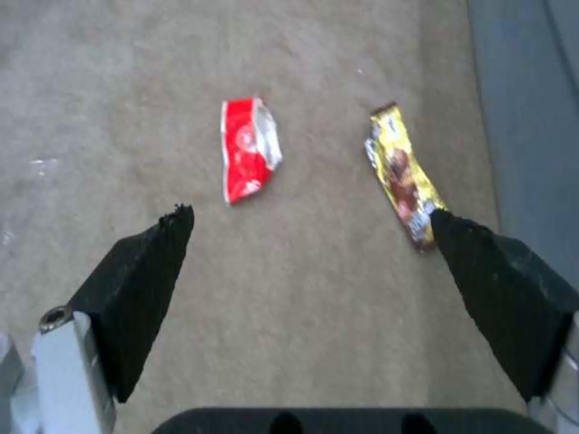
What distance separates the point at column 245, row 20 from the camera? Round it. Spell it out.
Sixty-seven centimetres.
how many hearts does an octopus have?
An octopus has three hearts.
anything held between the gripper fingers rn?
no, nothing gripped
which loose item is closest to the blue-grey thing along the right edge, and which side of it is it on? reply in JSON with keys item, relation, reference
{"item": "yellow wrapper", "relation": "left of", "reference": "blue-grey thing along the right edge"}
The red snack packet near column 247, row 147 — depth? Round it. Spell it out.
Forty-eight centimetres.
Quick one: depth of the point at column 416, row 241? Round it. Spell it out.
Forty-six centimetres.
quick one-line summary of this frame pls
A wrist camera view of an open gripper with black fingers above a brownish-grey surface, with a crumpled red and white item and a yellow and brown wrapper lying on it.
